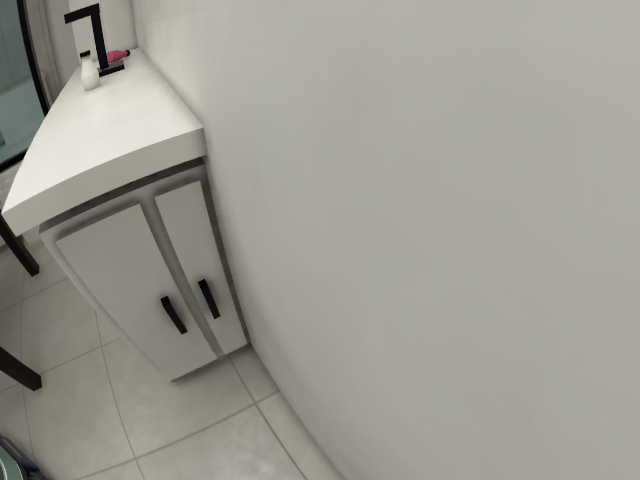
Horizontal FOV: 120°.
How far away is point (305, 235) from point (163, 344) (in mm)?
708

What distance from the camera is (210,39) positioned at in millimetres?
279

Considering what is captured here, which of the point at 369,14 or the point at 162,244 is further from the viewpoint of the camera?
the point at 162,244

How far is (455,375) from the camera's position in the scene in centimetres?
15.6

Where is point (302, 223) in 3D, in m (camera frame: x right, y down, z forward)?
(-0.015, -0.014, 0.257)

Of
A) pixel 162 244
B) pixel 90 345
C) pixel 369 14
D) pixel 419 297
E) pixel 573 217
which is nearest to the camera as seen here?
pixel 573 217

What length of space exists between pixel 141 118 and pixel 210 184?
19.4 cm

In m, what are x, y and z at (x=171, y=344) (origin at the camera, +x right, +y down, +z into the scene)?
(-0.424, 0.298, 0.763)

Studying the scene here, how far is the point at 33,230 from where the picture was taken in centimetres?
126.4

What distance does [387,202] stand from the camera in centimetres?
15.5

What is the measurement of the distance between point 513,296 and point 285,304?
0.336 m

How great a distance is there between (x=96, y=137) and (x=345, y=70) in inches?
20.60

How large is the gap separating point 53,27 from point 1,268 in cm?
162.8

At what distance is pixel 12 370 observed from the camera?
65.8cm

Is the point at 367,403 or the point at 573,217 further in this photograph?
the point at 367,403

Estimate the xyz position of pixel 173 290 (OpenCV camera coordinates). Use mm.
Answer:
(-342, 118, 648)

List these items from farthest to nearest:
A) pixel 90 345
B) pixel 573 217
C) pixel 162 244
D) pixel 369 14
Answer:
pixel 90 345, pixel 162 244, pixel 369 14, pixel 573 217

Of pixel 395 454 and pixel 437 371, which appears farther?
pixel 395 454

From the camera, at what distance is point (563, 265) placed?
83 millimetres

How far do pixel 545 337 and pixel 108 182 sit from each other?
53.1cm

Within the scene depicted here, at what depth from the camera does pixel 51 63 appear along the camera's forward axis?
1.240 m

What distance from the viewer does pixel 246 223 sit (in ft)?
1.376

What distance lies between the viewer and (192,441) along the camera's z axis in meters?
0.804
